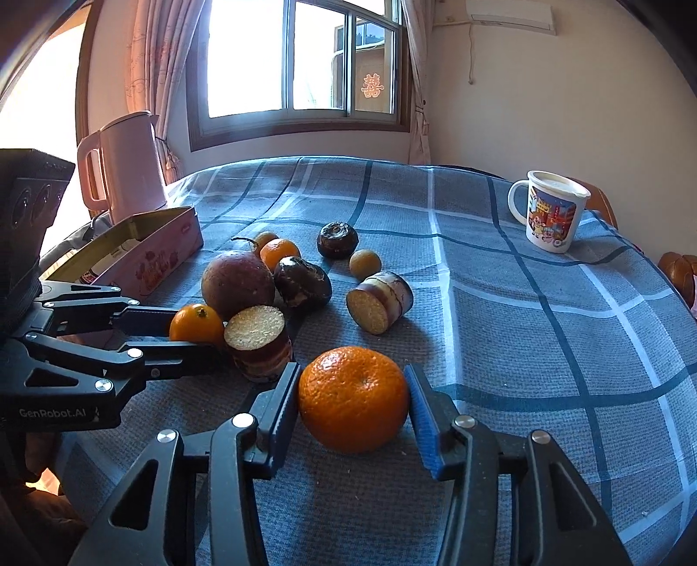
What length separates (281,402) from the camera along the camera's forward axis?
0.09 meters

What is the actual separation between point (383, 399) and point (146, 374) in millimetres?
104

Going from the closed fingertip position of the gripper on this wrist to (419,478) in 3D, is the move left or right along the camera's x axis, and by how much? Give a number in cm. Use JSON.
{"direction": "right", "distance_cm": 2.9}

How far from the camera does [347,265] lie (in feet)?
0.80

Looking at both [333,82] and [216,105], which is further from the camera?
[333,82]

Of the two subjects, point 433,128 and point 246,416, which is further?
point 433,128

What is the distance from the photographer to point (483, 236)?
1.021 feet

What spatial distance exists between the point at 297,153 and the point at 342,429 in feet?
5.33

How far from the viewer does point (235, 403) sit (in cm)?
12.6

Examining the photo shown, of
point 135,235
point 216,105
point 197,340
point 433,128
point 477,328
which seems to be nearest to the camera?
point 197,340

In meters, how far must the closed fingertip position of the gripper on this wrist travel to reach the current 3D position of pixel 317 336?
0.05

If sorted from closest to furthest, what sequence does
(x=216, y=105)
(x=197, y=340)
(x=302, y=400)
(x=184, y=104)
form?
(x=302, y=400)
(x=197, y=340)
(x=184, y=104)
(x=216, y=105)

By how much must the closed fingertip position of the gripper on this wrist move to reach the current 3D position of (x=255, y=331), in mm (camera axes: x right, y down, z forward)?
(-51, -20, 2)

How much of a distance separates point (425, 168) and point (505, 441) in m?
0.44

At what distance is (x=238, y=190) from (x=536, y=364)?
1.618 feet

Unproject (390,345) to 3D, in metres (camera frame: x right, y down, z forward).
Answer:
(0.024, 0.028, 0.164)

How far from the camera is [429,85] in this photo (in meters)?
1.80

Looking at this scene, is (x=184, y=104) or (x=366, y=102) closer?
(x=184, y=104)

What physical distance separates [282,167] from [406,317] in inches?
15.64

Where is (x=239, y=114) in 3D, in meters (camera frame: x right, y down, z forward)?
(-0.580, -0.961, 1.053)

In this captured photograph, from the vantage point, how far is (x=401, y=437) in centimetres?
11.4

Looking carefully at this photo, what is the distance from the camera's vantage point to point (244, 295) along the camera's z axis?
0.494ft

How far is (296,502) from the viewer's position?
3.48 inches

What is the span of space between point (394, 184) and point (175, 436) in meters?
0.42

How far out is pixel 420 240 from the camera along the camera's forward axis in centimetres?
28.6

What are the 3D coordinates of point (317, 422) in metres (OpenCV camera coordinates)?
(-0.013, 0.046, 0.091)

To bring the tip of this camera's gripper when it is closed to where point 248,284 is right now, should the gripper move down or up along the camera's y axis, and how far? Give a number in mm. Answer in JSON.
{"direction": "up", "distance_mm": 45}
